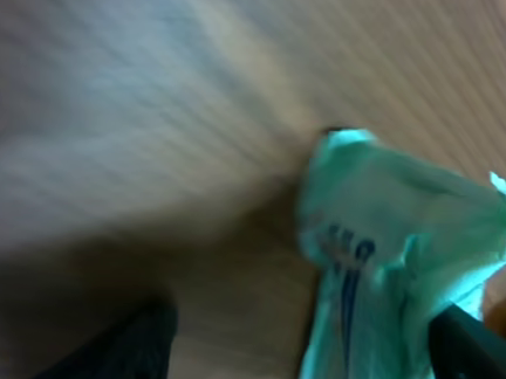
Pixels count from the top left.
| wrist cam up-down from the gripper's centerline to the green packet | up: 0.021 meters |
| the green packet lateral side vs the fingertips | right |
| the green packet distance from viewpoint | 0.091 meters |
